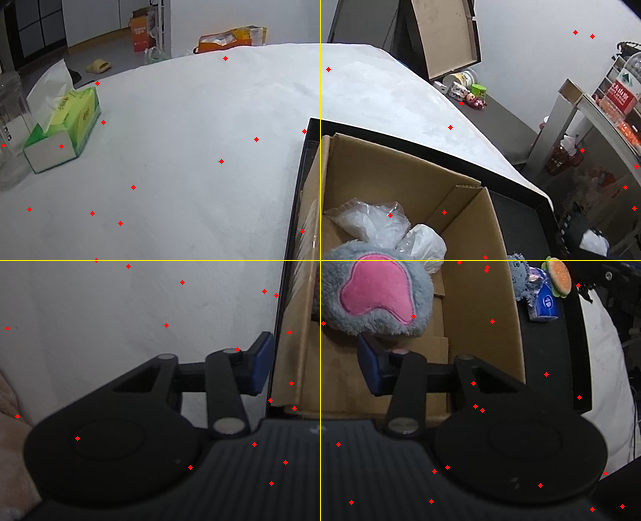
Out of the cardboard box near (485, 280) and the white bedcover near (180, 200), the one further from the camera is the white bedcover.
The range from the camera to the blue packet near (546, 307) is 29.1 cm.
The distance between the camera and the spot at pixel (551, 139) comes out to 44.7 cm.
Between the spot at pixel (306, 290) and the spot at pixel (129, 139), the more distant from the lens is the spot at pixel (129, 139).
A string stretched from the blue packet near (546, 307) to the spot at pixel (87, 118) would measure 70.1 cm.
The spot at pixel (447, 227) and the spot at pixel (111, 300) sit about 33.8 cm from each other.
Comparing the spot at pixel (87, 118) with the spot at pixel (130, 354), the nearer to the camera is the spot at pixel (130, 354).
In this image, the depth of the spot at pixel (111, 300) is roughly 22.3 cm.
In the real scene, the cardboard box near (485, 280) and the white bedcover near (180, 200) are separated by 30.5 cm, point to point.
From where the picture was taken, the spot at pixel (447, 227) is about 28.9 cm away.
